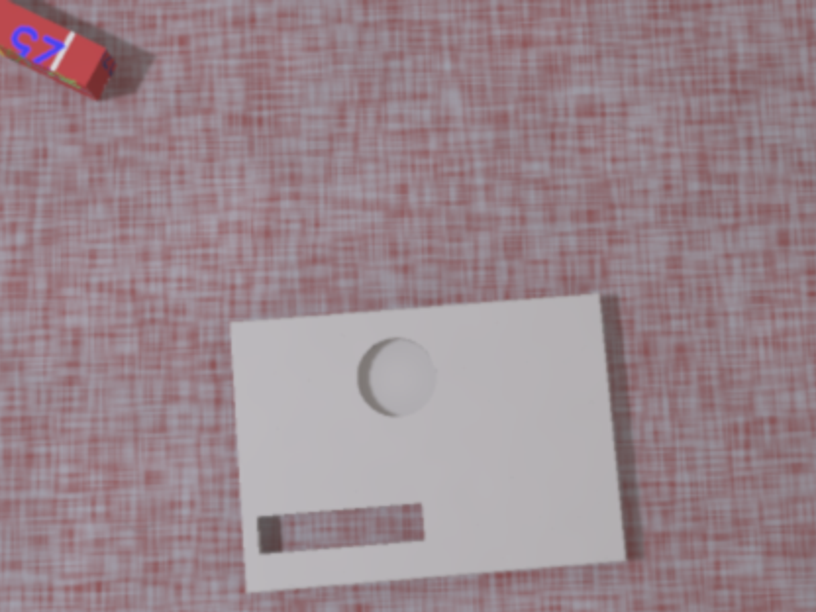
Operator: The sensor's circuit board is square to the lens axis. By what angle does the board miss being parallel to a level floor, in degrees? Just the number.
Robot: 10
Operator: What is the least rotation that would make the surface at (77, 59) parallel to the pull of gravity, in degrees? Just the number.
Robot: 90
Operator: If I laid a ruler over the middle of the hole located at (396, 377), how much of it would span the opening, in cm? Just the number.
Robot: 3
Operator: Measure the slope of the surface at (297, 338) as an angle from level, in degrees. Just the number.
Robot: 0
